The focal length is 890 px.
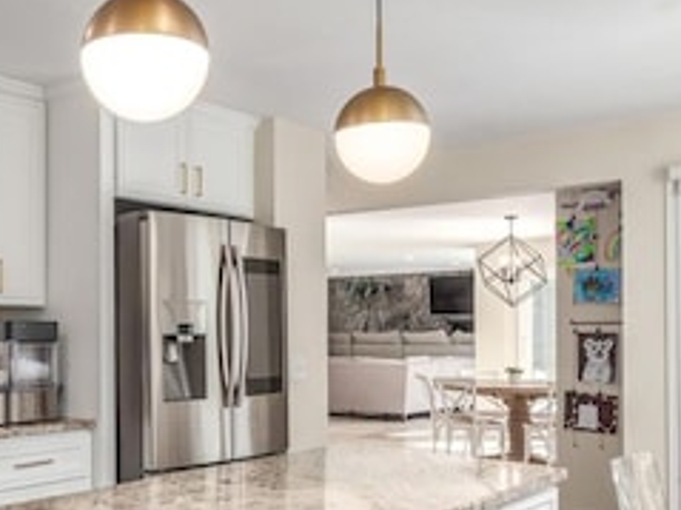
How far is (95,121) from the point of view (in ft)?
11.7

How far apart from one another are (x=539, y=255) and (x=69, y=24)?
8367 mm

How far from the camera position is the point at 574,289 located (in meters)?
5.76

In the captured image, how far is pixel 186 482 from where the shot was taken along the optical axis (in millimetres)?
2265

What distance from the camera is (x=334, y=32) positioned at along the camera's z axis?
3347mm

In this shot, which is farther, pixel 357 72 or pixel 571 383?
pixel 571 383

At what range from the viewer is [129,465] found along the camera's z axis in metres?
3.54

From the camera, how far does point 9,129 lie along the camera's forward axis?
3.60 m

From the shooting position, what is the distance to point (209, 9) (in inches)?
119

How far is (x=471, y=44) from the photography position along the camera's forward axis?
11.9ft

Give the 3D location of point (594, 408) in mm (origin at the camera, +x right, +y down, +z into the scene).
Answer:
(1460, 931, 5664)

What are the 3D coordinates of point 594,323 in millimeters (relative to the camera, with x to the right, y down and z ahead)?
(1449, 419, 5659)

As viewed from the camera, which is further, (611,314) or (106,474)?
(611,314)

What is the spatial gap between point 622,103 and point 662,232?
0.74 meters

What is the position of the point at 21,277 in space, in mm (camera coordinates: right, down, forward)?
(-1352, 93, 3589)

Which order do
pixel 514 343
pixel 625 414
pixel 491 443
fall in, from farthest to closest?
pixel 514 343 > pixel 491 443 > pixel 625 414

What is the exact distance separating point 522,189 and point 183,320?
2524mm

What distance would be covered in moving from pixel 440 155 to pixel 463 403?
4155 mm

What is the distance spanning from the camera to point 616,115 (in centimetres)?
502

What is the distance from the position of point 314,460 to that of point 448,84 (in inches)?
81.8

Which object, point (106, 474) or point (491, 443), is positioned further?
point (491, 443)

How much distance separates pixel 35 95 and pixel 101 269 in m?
0.85

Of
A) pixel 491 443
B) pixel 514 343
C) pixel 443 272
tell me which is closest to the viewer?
pixel 491 443
